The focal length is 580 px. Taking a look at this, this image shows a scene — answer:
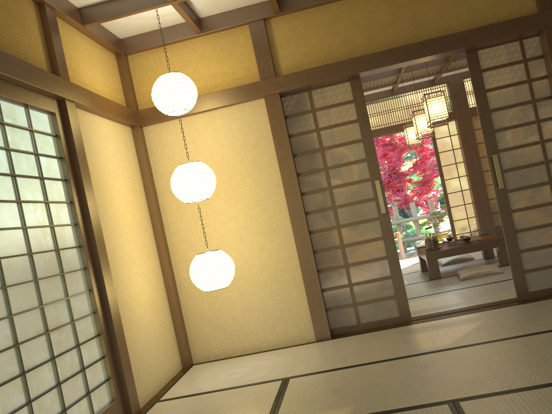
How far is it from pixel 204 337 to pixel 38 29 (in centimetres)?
290

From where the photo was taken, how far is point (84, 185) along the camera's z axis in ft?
13.0

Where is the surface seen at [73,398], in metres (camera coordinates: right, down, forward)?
(-1.18, 1.12, 3.34)

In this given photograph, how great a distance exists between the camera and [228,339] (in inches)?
206

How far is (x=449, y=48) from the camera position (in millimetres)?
4932

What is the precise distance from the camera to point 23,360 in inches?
116

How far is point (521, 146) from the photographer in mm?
5041

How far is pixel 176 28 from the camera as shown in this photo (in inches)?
206

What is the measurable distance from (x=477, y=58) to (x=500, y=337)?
248cm

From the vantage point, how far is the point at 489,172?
33.2 ft

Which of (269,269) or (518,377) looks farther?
(269,269)

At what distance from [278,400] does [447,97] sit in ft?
25.9

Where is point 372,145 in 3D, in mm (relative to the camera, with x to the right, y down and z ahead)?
(863, -552, 5201)

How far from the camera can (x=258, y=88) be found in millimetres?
5138

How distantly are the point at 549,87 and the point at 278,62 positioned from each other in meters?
2.37

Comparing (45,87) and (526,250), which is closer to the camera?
(45,87)

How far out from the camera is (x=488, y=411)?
2.74 meters

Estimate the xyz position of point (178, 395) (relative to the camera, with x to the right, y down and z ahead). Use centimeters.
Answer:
(-72, 140, 425)

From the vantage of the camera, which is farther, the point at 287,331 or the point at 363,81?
the point at 363,81

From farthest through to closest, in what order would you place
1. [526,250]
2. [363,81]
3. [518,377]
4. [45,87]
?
[363,81], [526,250], [45,87], [518,377]

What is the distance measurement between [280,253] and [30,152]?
94.5 inches

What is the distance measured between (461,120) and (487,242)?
3.64 metres

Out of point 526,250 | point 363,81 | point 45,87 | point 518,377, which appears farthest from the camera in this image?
point 363,81
